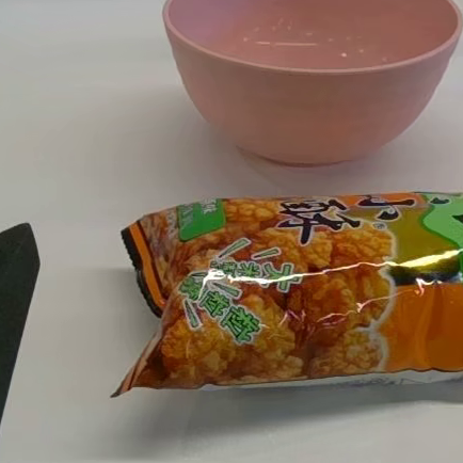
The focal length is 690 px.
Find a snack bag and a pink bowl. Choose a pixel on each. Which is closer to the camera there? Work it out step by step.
Snack bag: at (365, 286), depth ≈ 23.3 cm
Pink bowl: at (313, 43), depth ≈ 41.5 cm
Comparison: 23.3 < 41.5
Closer to the camera: snack bag
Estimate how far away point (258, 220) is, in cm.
25.3
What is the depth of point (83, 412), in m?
0.247
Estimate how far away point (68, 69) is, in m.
0.463
